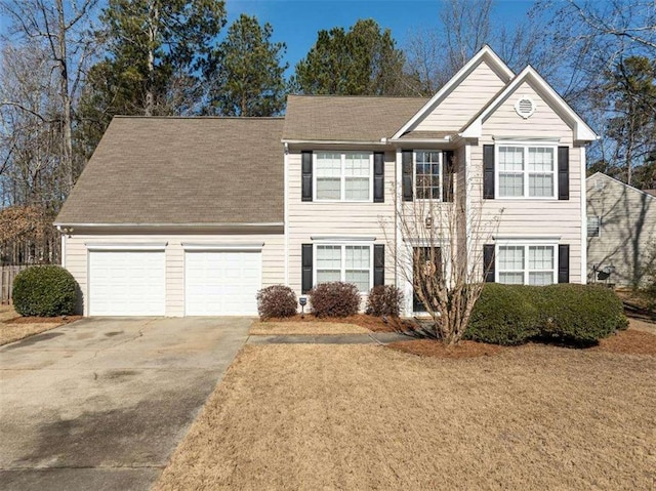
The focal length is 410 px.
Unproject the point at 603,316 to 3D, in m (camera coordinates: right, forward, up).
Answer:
(5.45, 8.07, -1.40)

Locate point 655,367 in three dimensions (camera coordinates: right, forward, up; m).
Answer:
(5.73, 7.13, -2.13)

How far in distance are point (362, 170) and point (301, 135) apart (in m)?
2.13

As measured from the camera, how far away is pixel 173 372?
6852 millimetres

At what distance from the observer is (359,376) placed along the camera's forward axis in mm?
6492

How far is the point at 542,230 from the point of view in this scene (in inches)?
464

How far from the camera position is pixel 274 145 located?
49.8 ft

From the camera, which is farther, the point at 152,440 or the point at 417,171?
the point at 417,171

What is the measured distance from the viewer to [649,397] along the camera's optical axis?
5617 mm

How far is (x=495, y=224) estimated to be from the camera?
38.4ft

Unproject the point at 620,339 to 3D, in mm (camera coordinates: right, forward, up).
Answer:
(6470, 9016, -2085)

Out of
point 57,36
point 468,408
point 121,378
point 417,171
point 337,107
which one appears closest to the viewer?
point 468,408

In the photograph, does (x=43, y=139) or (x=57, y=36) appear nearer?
(x=57, y=36)

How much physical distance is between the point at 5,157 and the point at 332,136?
74.2 feet

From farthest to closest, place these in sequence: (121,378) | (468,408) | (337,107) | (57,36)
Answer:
(57,36) → (337,107) → (121,378) → (468,408)

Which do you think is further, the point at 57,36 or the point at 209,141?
the point at 57,36

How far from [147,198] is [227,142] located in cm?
382

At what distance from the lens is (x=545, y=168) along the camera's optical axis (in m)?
11.8

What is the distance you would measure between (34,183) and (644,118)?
36.8 meters

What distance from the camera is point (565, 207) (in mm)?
11805

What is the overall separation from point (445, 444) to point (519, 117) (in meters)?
10.4

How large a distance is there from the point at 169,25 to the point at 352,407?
80.6ft

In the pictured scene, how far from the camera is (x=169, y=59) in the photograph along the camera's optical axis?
77.2 ft
